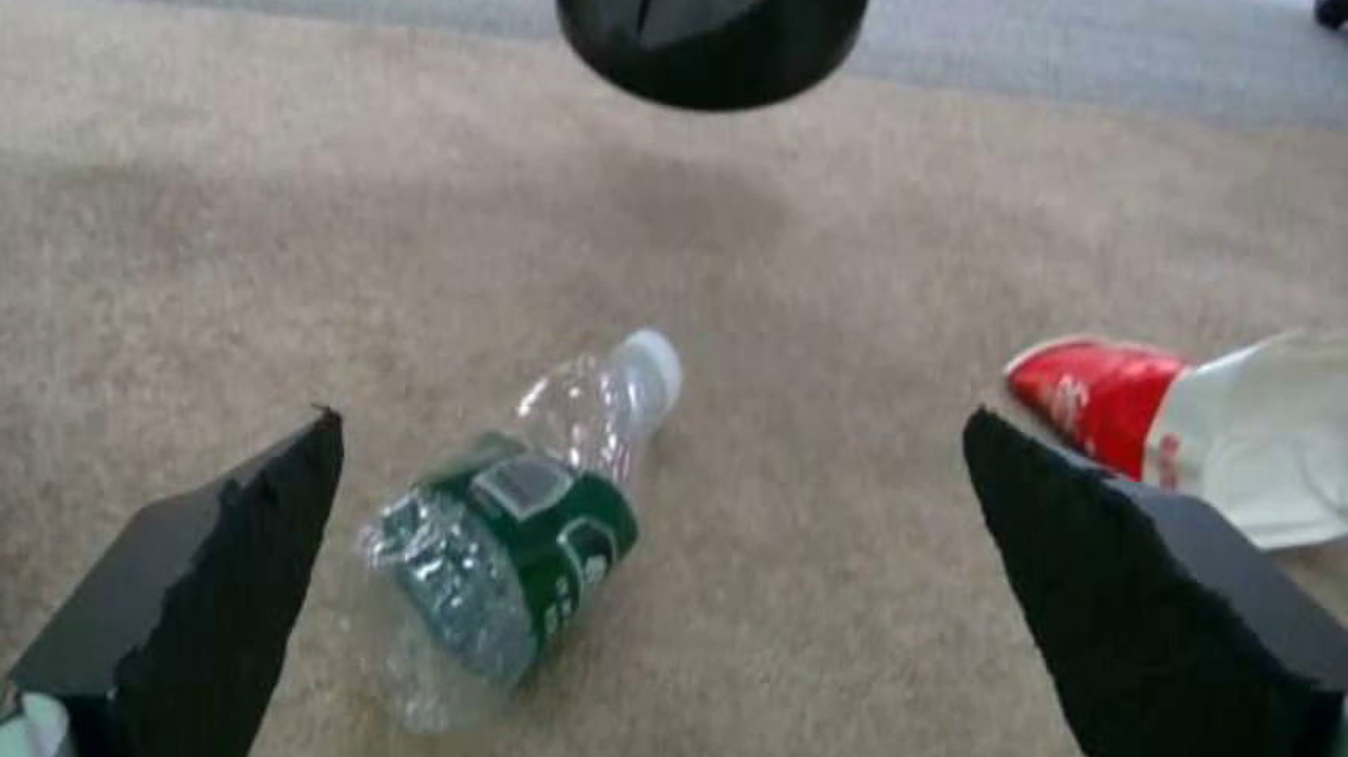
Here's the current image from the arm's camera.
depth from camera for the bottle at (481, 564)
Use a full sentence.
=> The depth of the bottle at (481, 564) is 0.237m.
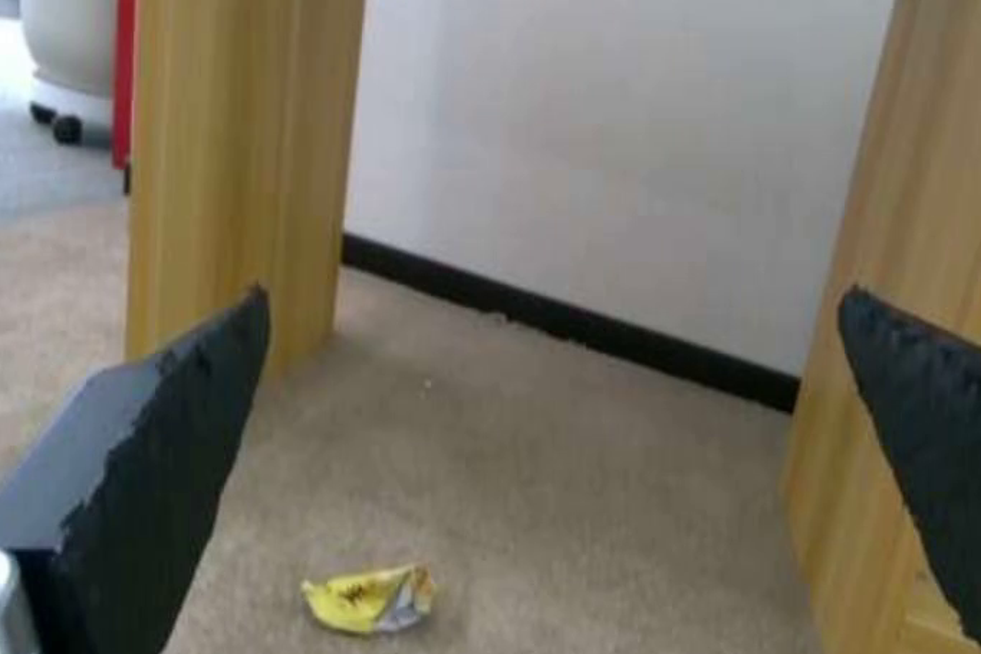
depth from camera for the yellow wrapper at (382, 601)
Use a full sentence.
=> The depth of the yellow wrapper at (382, 601) is 0.600m.
